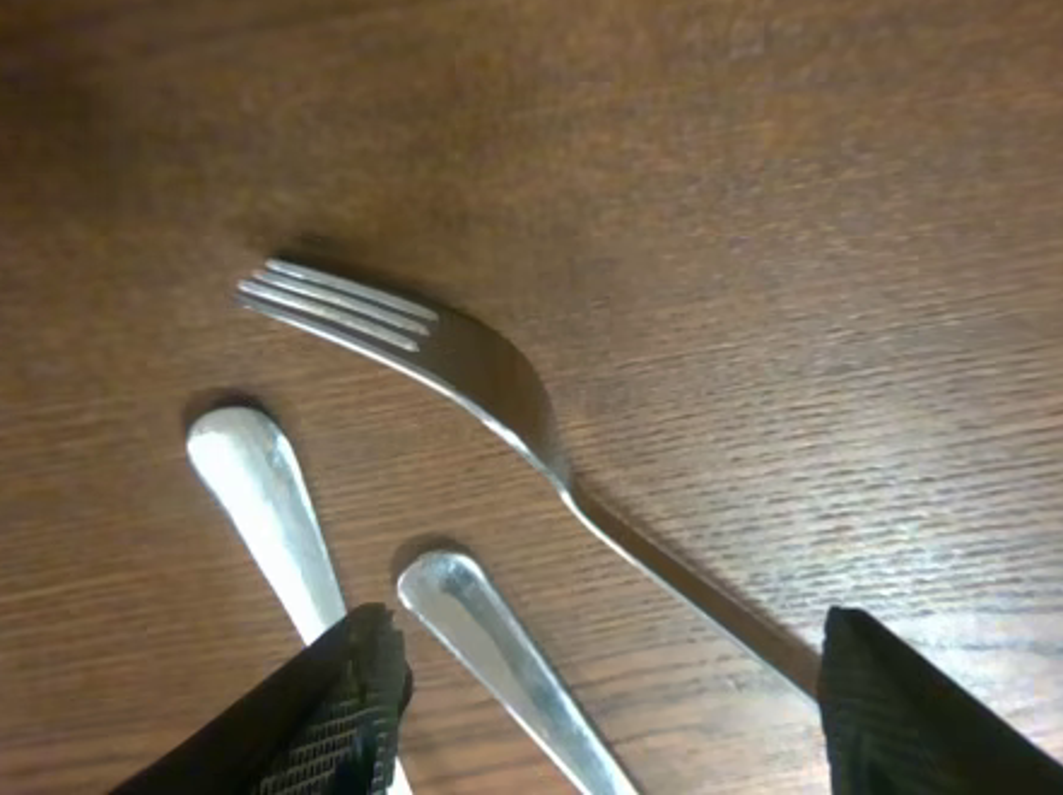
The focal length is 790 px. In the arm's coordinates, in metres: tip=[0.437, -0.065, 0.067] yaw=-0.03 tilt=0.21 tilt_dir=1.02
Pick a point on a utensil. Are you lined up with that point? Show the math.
Utensil: at (447, 591)
Where the gripper would land: (567, 435)
Error right in the picture ~ -0.027 m
Error up in the picture ~ -0.036 m
Picture right, in the arm's axes = (cos(yaw), sin(yaw)) = (cos(-0.03), sin(-0.03)) = (1.000, -0.030)
Picture up, in the arm's axes = (-sin(yaw), cos(yaw)) = (0.030, 1.000)
Move = error right * picture right + error up * picture up = -0.027 * (1.000, -0.030) + (-0.036) * (0.030, 1.000) = (-0.028, -0.035) m
Target = tip + move = (0.437, -0.065) + (-0.028, -0.035) = (0.409, -0.100) m
Length of the move = sqrt((-0.028)**2 + (-0.035)**2) = 0.045 m
Lined up (within 0.02 m)? 0.045 >= 0.02, so no
